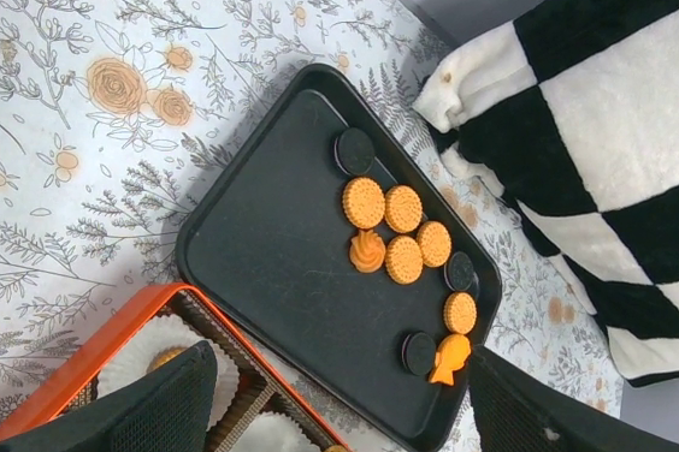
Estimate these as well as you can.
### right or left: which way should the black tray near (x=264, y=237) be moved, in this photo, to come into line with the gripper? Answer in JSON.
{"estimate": "right"}

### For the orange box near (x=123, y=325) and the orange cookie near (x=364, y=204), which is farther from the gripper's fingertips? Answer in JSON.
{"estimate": "orange cookie"}

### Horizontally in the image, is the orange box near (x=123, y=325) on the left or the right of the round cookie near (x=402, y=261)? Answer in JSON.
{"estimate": "left"}

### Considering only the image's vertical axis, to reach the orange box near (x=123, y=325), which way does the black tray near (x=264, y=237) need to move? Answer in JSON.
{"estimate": "down"}

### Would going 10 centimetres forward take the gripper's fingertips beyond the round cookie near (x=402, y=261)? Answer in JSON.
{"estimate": false}

